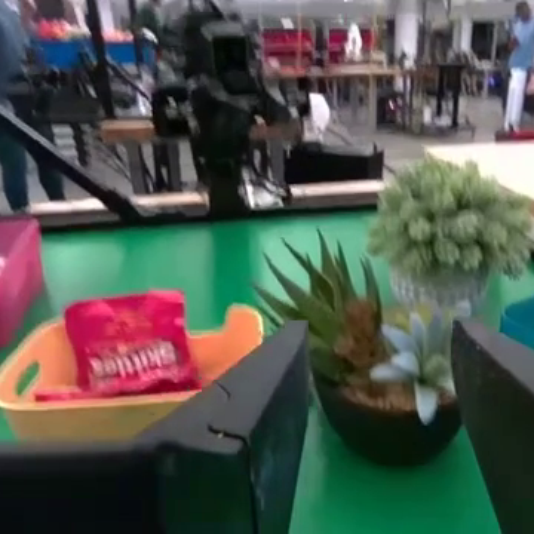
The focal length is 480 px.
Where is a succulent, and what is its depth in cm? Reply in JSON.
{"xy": [453, 221], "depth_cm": 40.1}
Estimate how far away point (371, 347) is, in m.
0.259
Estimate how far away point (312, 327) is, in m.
0.280
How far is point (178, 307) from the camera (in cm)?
35.5
